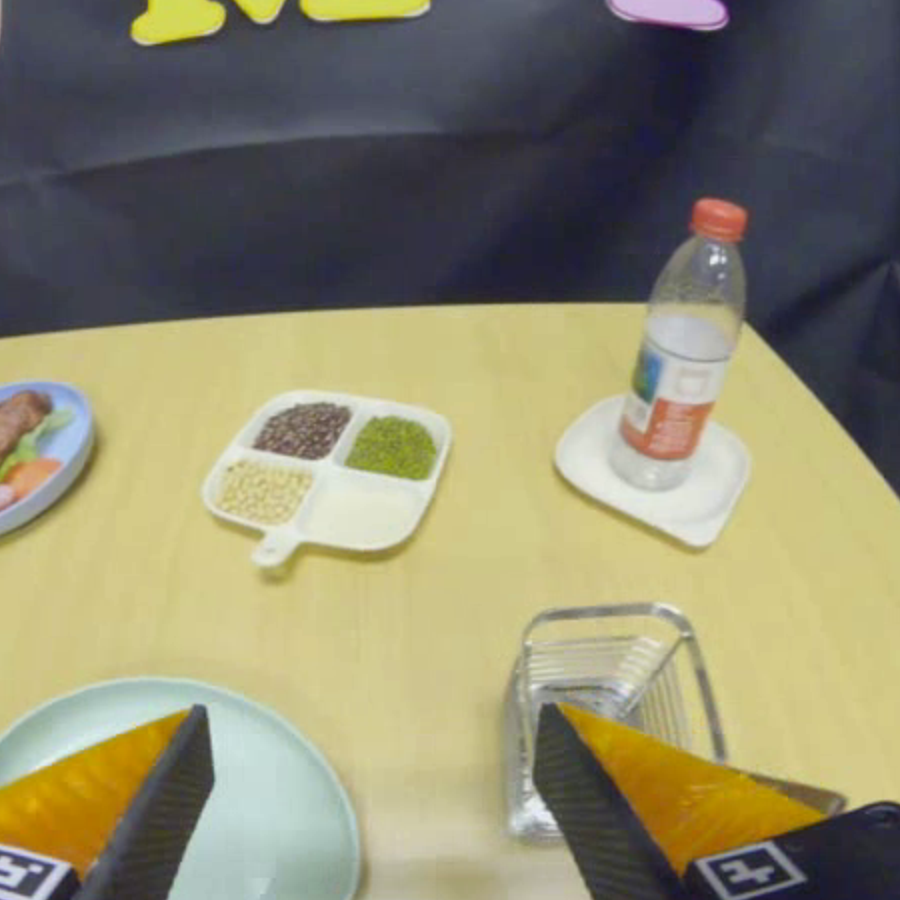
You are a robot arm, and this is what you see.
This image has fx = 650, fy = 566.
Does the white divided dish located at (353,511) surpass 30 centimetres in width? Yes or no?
no
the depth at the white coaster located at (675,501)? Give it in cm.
Its depth is about 42.6 centimetres.
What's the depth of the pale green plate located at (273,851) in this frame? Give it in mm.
The depth is 233 millimetres.
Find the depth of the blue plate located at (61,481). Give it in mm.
I'd say 430 millimetres.
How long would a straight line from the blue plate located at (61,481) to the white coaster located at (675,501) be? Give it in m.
0.444 metres
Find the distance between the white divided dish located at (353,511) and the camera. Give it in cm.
42.4 centimetres or so.
